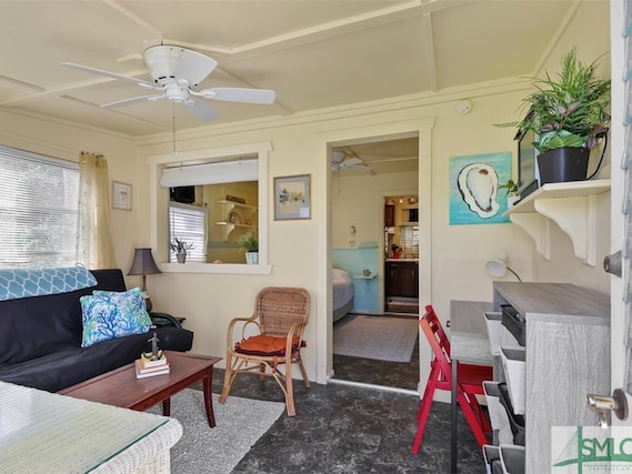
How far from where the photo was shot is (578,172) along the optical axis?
48.3 inches

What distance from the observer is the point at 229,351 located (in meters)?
2.68

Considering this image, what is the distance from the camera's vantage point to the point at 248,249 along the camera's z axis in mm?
3668

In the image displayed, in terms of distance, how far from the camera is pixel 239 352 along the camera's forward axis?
8.58 ft

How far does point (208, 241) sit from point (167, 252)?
105 cm

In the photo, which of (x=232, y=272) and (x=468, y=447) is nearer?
(x=468, y=447)

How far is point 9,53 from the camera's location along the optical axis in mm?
2028

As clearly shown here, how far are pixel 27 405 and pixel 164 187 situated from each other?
3.42m

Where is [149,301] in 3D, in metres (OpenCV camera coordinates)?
(-1.78, 0.69, 3.58)

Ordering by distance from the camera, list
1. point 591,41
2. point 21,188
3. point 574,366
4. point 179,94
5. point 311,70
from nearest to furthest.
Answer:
point 574,366, point 591,41, point 179,94, point 311,70, point 21,188

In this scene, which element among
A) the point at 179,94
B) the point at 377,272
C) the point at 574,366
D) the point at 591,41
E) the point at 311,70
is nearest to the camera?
the point at 574,366

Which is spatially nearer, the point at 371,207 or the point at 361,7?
the point at 361,7

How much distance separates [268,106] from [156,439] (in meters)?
2.78

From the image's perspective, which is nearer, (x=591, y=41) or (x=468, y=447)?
(x=591, y=41)

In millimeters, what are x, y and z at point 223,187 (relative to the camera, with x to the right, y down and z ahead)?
(-1480, -800, 5391)

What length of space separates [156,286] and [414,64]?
3334 millimetres

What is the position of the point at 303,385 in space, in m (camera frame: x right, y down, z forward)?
(-0.11, 1.32, 3.00)

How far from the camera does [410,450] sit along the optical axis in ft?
6.73

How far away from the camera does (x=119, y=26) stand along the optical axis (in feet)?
5.84

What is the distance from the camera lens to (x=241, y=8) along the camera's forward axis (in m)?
1.67

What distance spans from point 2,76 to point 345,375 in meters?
3.53

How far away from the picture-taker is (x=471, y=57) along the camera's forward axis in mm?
2187

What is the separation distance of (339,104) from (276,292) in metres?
1.77
